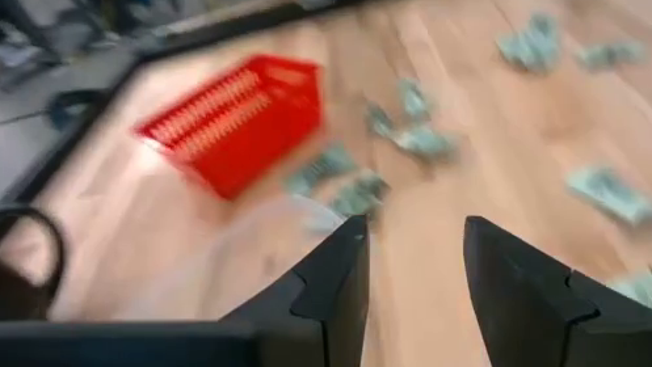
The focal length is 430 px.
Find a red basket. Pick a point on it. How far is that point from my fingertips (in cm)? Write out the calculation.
Where the fingertips would meet: pixel (418, 234), depth ≈ 11.0 cm
Red basket: pixel (248, 138), depth ≈ 35.4 cm
Ahead = object depth - fingertip depth = 35.4 - 11.0 = 24.4 cm
Right of the fingertips ≈ -11.9 cm
Down from the fingertips ≈ -3.7 cm
Total distance = sqrt(ahead^2 + right^2 + down^2) = sqrt(24.4^2 + (-11.9)^2 + (-3.7)^2) = 27.4 cm
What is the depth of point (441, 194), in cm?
28.7
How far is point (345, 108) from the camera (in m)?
0.393
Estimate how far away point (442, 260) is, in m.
0.249
